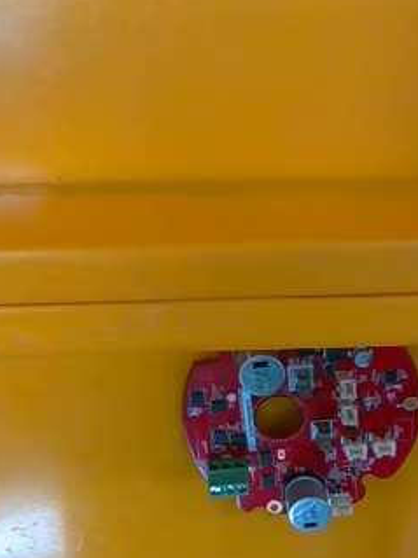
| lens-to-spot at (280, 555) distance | 0.30 m |
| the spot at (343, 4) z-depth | 0.23 m |
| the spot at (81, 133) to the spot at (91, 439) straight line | 0.12 m |
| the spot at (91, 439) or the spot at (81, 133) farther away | the spot at (91, 439) |
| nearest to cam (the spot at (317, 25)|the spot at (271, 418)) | the spot at (317, 25) |
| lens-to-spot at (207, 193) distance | 0.24 m |
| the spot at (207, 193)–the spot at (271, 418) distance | 0.09 m |
